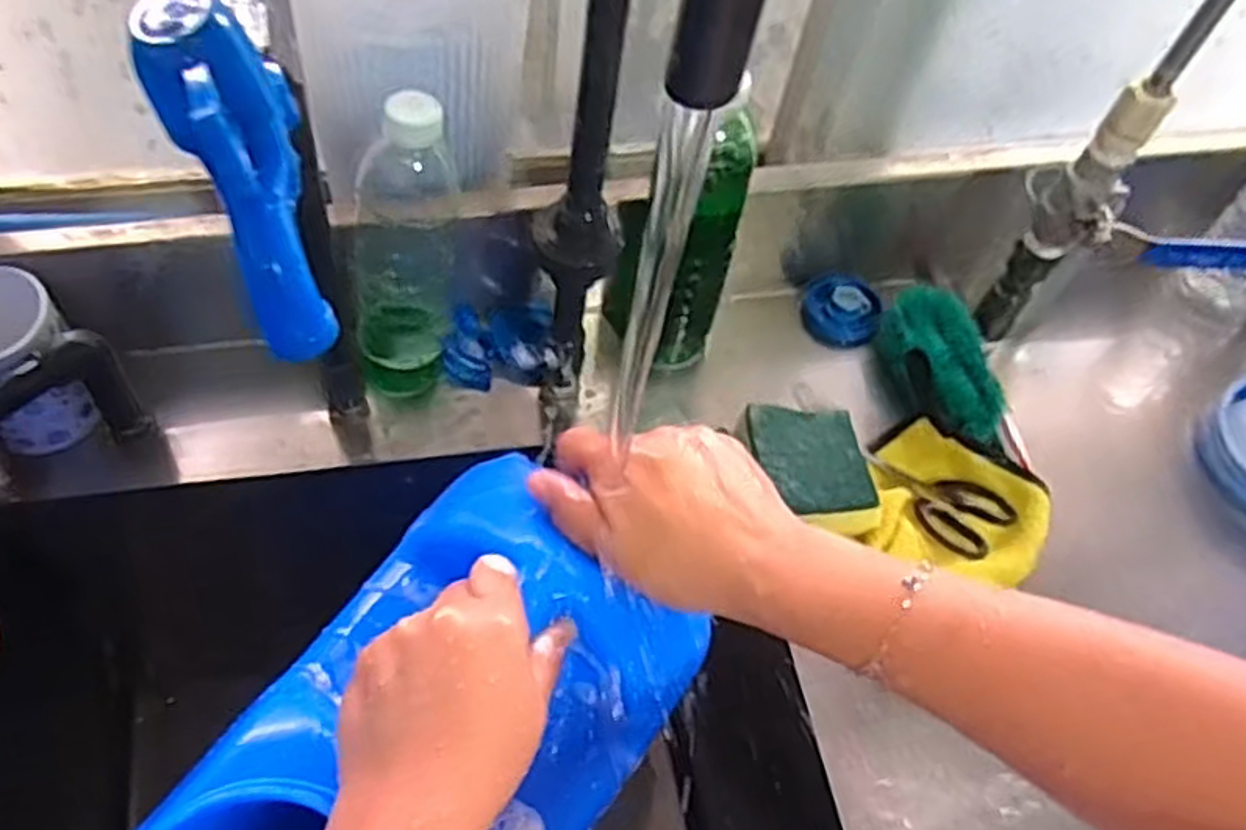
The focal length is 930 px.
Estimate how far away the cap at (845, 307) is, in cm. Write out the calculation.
Endpoints: (800, 312), (881, 312)
Physical size ≈ 6.0 cm
Apparent size = 881 − 800 = 81 px
Distance = focal length × physical size / apparent size = 930 × 6.0 / 81 = 68.9 cm
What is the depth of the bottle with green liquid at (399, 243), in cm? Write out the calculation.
Endpoints: (411, 88), (399, 399)
Physical size ≈ 19.6 cm
Apparent size = √((411 − 399)² + (399 − 88)²) = 311 px
Distance = focal length × physical size / apparent size = 930 × 19.6 / 311 = 58.6 cm
